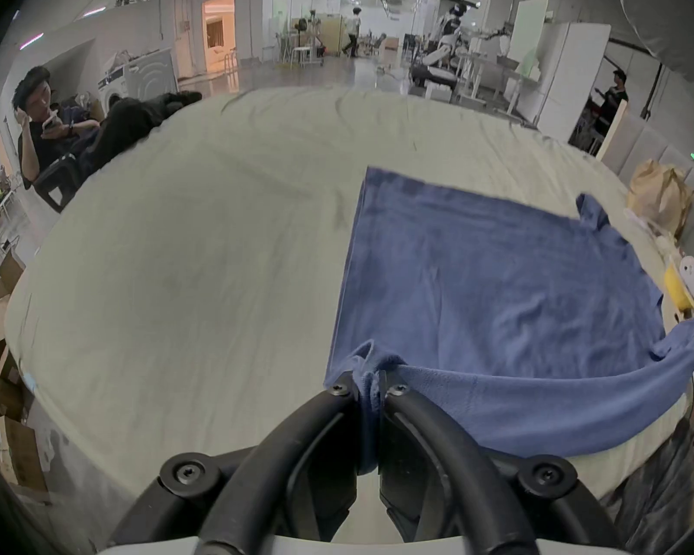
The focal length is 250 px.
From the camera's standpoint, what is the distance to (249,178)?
365 mm

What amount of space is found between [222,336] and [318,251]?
13.8cm

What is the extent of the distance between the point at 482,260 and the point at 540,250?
4.92 inches

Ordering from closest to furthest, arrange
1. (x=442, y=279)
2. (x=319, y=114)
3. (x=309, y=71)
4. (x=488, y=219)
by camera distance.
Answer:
1. (x=442, y=279)
2. (x=488, y=219)
3. (x=319, y=114)
4. (x=309, y=71)

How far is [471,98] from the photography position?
108.29 inches

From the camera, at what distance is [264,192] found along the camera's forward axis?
341 mm

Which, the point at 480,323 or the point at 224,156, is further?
the point at 224,156

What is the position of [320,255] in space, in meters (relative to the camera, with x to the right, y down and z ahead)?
(-0.030, -0.024, 0.274)

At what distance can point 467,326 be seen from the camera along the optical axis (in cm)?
22.4

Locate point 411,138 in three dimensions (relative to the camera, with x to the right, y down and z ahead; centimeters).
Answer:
(14.1, -31.3, 48.2)

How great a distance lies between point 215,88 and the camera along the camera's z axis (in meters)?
3.165

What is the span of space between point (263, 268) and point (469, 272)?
0.768ft

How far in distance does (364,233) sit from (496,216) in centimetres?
22.0

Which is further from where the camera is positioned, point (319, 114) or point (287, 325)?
point (319, 114)

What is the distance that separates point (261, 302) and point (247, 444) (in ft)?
0.439

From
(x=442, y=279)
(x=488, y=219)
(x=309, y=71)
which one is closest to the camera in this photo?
(x=442, y=279)

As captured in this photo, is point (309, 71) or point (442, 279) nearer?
point (442, 279)

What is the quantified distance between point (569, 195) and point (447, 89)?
3.148 m

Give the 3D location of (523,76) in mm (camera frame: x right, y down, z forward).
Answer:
(2452, -2861, 2060)

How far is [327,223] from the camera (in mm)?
304

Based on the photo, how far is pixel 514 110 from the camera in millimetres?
2794

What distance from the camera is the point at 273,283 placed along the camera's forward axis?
251mm

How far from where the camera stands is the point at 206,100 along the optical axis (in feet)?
2.452
